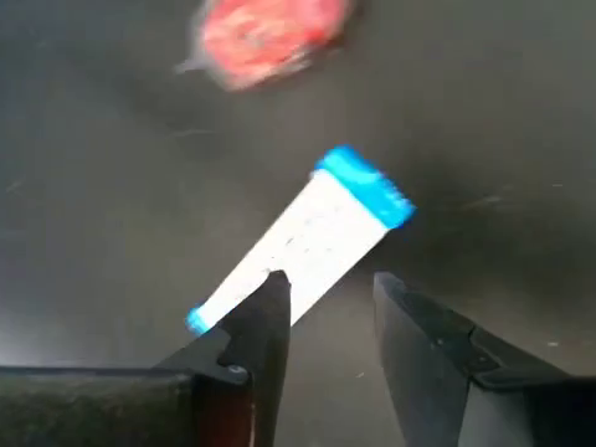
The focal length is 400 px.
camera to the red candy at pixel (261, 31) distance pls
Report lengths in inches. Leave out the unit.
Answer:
5.1
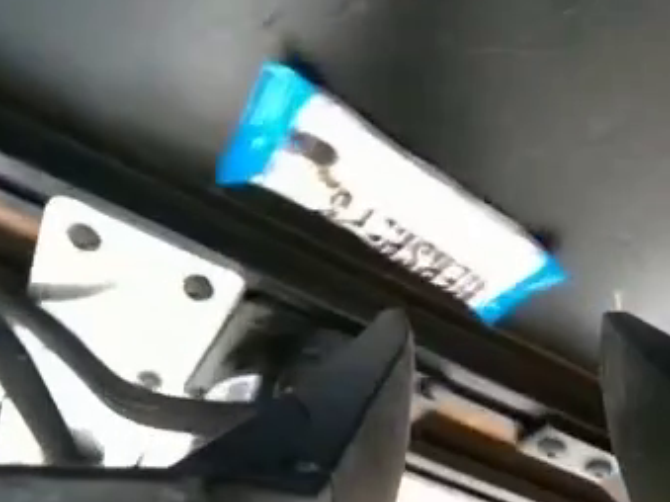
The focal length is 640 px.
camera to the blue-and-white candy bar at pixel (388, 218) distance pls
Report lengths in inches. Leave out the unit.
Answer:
6.2
